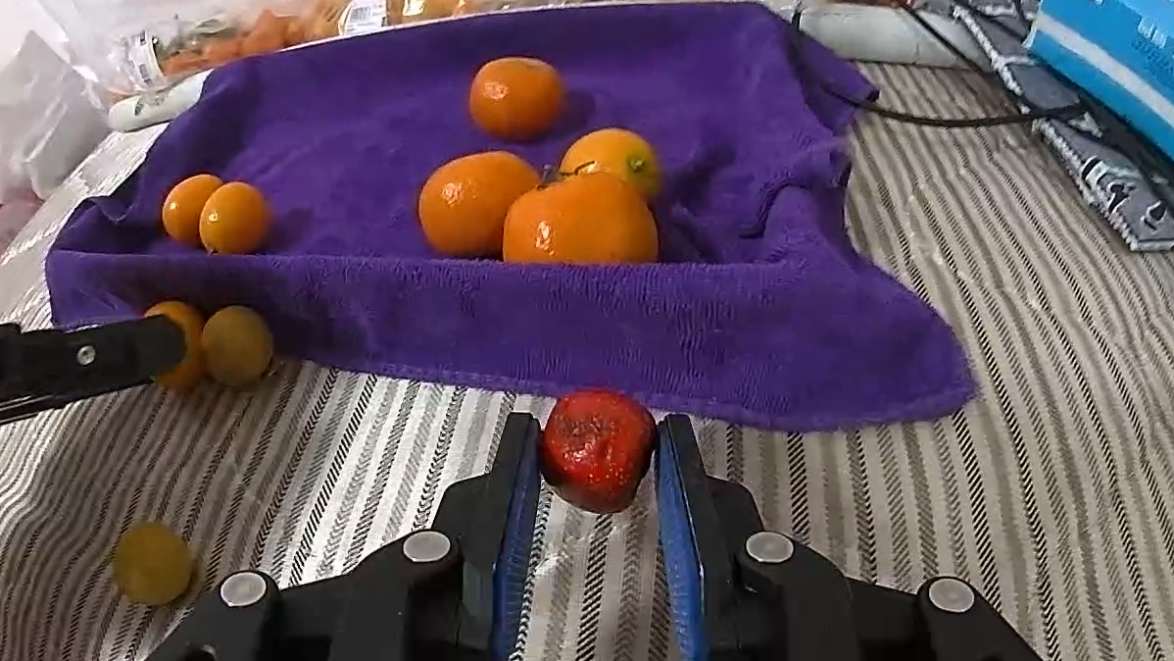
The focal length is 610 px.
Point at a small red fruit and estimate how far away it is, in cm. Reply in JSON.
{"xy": [599, 432], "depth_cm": 11.0}
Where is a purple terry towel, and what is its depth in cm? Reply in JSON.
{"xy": [762, 322], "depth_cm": 13.9}
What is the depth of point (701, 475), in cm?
9.7
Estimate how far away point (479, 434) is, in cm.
16.2
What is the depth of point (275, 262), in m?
0.171
